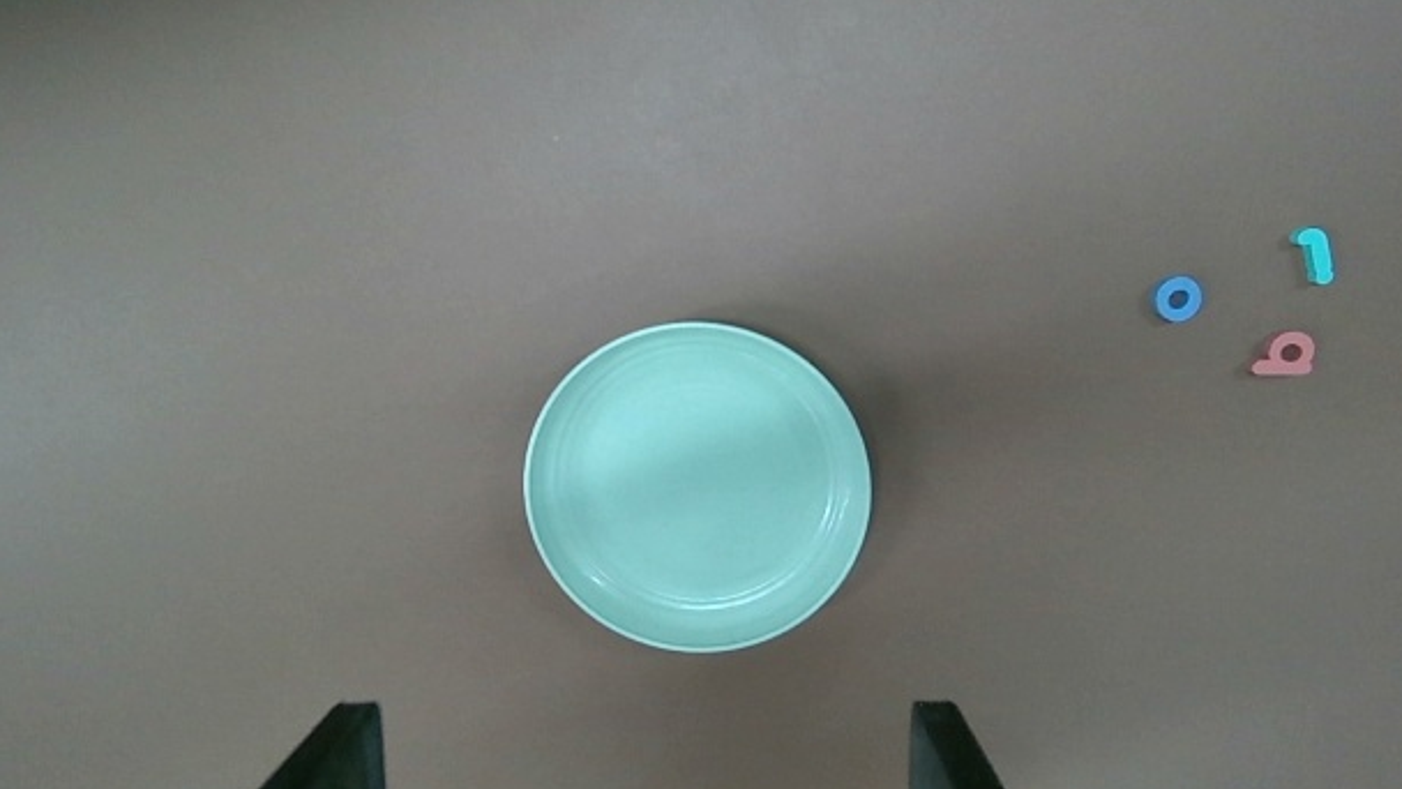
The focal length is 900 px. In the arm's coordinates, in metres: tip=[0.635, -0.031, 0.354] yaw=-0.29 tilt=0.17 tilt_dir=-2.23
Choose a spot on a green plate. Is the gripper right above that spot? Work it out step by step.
Green plate: pixel (695, 485)
Going straight down, the gripper lands at: (724, 344)
Error right in the image ≈ -0.018 m
Error up in the image ≈ -0.086 m
Image right, in the arm's axes = (cos(yaw), sin(yaw)) = (cos(-0.29), sin(-0.29)) = (0.958, -0.286)
Image up, in the arm's axes = (-sin(yaw), cos(yaw)) = (0.286, 0.958)
Move = error right × image right + error up × image up = -0.018 × (0.958, -0.286) + (-0.086) × (0.286, 0.958) = (-0.042, -0.077) m
Target = tip + move = (0.635, -0.031) + (-0.042, -0.077) = (0.593, -0.108) m
Length of the move = √((-0.042)² + (-0.077)²) = 0.088 m
Lined up (within 0.02 m)? 0.088 ≥ 0.02, so no
